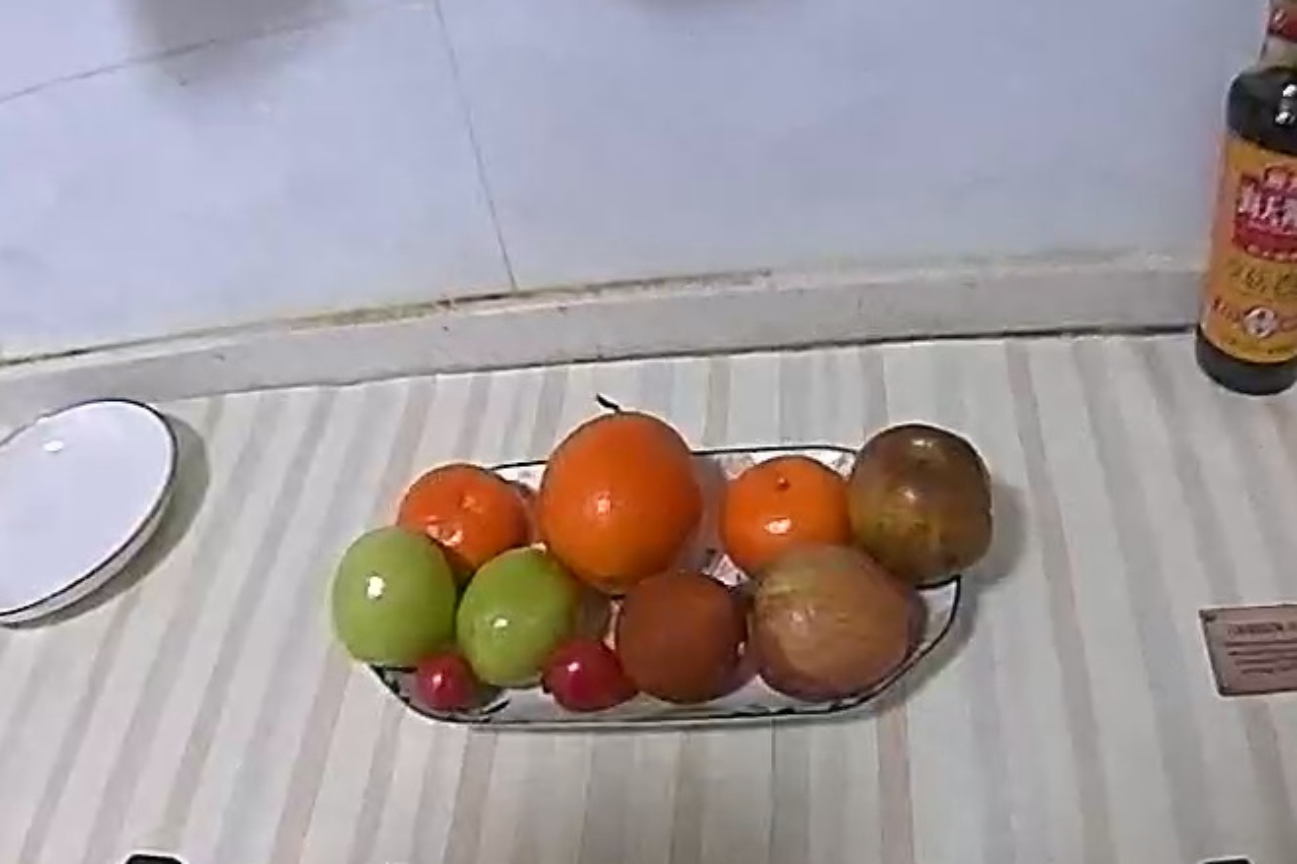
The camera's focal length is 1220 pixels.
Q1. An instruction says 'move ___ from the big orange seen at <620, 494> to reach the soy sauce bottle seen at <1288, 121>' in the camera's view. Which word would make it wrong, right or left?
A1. Left

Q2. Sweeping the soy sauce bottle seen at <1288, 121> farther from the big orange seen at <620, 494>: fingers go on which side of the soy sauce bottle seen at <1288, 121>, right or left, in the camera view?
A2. Left

